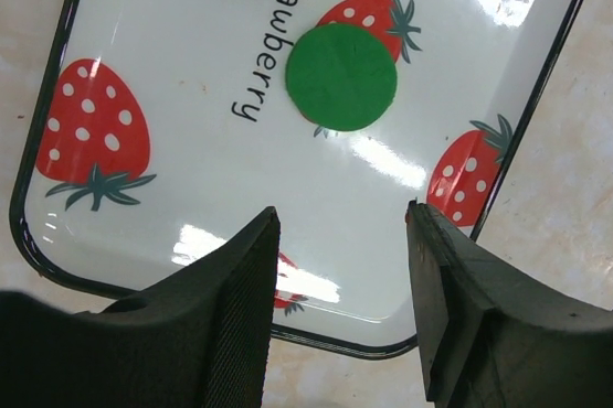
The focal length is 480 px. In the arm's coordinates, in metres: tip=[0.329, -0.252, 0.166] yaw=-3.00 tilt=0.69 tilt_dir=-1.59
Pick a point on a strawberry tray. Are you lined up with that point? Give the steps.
Strawberry tray: pixel (175, 143)
Going straight down, the gripper lands at: (318, 143)
Error right in the picture ≈ -0.084 m
Error up in the picture ≈ 0.001 m
Picture right, in the arm's axes = (cos(yaw), sin(yaw)) = (cos(-3.00), sin(-3.00)) = (-0.990, -0.141)
Picture up, in the arm's axes = (-sin(yaw), cos(yaw)) = (0.141, -0.990)
Move = error right * picture right + error up * picture up = -0.084 * (-0.990, -0.141) + 0.001 * (0.141, -0.990) = (0.083, 0.011) m
New position = tip + move = (0.329, -0.252) + (0.083, 0.011) = (0.412, -0.241) m
Distance to move = sqrt(0.083^2 + 0.011^2) = 0.084 m
Lined up (within 0.02 m)? 0.084 >= 0.02, so no
